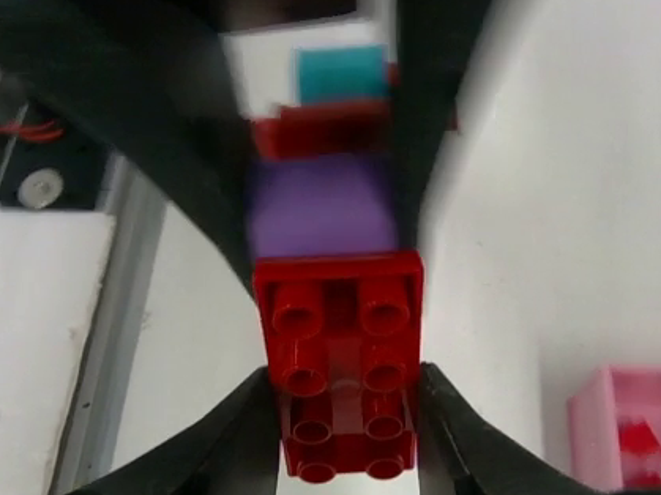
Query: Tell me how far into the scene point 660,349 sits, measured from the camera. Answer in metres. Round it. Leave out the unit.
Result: 0.36
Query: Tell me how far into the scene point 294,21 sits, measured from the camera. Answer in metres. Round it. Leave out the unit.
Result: 0.16
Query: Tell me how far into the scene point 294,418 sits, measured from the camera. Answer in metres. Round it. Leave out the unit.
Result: 0.14
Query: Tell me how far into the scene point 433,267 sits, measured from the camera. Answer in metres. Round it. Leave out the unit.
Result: 0.40
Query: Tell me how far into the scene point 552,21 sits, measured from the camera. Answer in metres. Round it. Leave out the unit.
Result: 0.48
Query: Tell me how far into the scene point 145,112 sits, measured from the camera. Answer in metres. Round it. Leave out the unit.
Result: 0.11
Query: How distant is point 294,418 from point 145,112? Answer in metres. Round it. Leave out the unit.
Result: 0.07
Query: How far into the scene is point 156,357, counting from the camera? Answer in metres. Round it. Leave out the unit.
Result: 0.39
